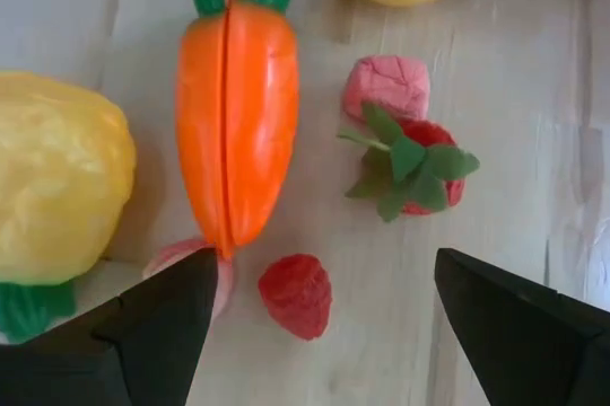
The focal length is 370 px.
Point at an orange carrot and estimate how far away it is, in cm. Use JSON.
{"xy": [234, 125], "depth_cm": 9.5}
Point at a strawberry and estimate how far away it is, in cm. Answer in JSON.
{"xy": [411, 169], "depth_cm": 10.9}
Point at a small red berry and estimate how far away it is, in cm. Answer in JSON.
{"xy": [295, 296], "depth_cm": 11.5}
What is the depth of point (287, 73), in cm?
10.5
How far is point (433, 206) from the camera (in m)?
0.110
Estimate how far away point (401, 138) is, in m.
0.110
